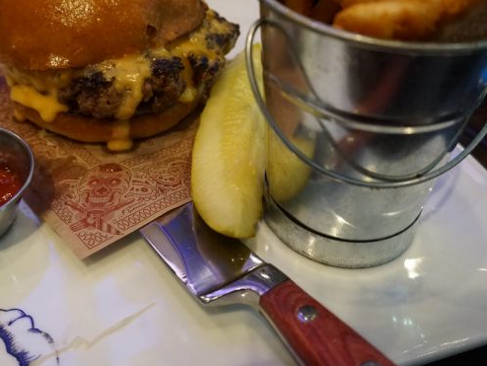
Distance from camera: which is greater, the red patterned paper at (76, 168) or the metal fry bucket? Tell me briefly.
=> The red patterned paper.
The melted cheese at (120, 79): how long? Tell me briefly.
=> Maybe 99 millimeters.
